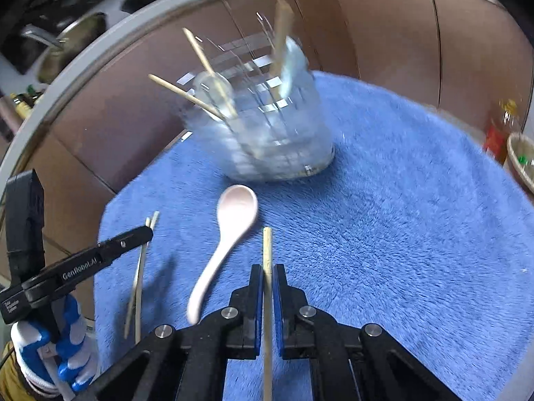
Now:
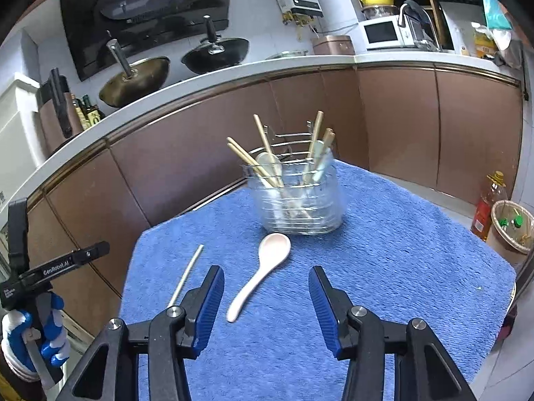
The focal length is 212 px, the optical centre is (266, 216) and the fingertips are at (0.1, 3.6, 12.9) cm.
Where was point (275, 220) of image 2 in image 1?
[236, 165]
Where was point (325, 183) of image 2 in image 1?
[300, 101]
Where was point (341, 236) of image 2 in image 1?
[336, 178]
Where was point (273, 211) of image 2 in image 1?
[231, 153]
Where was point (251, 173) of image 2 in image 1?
[190, 106]
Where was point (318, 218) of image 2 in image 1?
[295, 155]
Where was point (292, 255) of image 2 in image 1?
[265, 214]
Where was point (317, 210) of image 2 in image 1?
[291, 144]
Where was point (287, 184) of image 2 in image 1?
[243, 111]
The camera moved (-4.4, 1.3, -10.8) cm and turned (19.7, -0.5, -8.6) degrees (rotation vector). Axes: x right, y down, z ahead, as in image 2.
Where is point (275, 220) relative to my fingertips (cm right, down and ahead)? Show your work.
In image 1: (236, 165)
Lens distortion: small
Corrected for the turn = (236, 165) rotated by (-19.7, 0.5, 8.6) degrees = (241, 235)
Shift in x = 241 - 275 = -34 px
Pixels from centre = 241 - 266 = -25 px
Depth = (focal length · move right - pixels from centre · move ahead) / shift = (212 · (-4.4) - (-25) · (-10.8)) / (-34) = (-932.8 - 270) / (-34) = -1202.8 / (-34) = 35.4 cm
Right of the camera = (x - centre x) · depth / focal length = (275 - 266) · 35.4 / 212 = 1.5 cm
Down from the camera = (y - centre y) · depth / focal length = (220 - 216) · 35.4 / 212 = 0.7 cm
From the fingertips = (right, down, depth) - fingertips = (1.5, 0.7, 35.4) - (0.1, 3.6, 12.9) = (1.4, -2.9, 22.5) cm
If I closed now, would that point be between the fingertips? no
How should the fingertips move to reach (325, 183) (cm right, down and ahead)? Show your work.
In image 1: (300, 101)
Lens distortion: large, but it has little effect on this depth
Corrected for the turn = (300, 101) rotated by (-19.7, 0.5, 8.6) degrees = (308, 189)
Shift in x = 308 - 325 = -17 px
Pixels from centre = 308 - 266 = 42 px
Depth = (focal length · move right - pixels from centre · move ahead) / shift = (212 · (-4.4) - 42 · (-10.8)) / (-17) = (-932.8 - (-453.6)) / (-17) = -479.2 / (-17) = 28.2 cm
Right of the camera ≈ 8.1 cm
Down from the camera ≈ -4.6 cm
From the fingertips = (right, down, depth) - fingertips = (8.1, -4.6, 28.2) - (0.1, 3.6, 12.9) = (8.0, -8.2, 15.3) cm
If I closed now, would that point be between the fingertips? no
